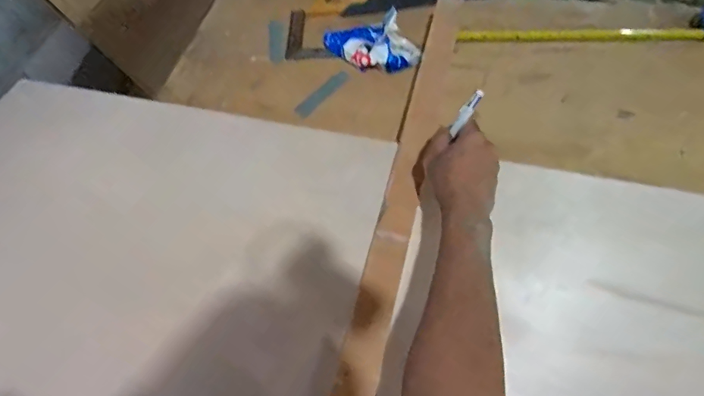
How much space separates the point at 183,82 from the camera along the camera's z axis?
2.634ft

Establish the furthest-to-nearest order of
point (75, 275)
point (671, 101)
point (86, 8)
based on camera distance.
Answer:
point (86, 8) > point (671, 101) > point (75, 275)

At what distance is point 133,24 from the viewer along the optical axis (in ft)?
5.90

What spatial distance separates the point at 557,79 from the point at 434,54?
208mm

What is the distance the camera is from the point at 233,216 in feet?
2.03

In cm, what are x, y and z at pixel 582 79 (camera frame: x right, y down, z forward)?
(37.8, -19.4, 73.5)

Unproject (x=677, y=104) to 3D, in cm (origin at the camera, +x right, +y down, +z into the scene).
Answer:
(51.2, -14.8, 70.0)

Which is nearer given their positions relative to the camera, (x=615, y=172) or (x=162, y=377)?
(x=162, y=377)

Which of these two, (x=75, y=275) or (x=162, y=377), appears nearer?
(x=162, y=377)

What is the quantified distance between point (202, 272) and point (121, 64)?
5.178 ft

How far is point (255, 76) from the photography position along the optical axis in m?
0.79

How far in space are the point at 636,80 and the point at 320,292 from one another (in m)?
0.62

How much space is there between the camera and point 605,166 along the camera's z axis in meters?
0.64

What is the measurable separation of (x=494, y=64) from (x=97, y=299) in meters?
0.67

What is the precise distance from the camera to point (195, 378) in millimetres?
482

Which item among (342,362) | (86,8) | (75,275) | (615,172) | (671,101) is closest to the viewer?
(342,362)

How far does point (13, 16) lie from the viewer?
5.045 feet

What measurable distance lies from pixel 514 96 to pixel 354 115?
0.26 metres

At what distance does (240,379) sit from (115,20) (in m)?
1.73

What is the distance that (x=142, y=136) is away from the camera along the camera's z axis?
0.67 meters

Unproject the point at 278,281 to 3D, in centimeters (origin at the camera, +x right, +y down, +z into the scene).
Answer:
(-8.5, 9.7, 52.8)

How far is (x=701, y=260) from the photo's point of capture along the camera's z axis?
1.634 ft
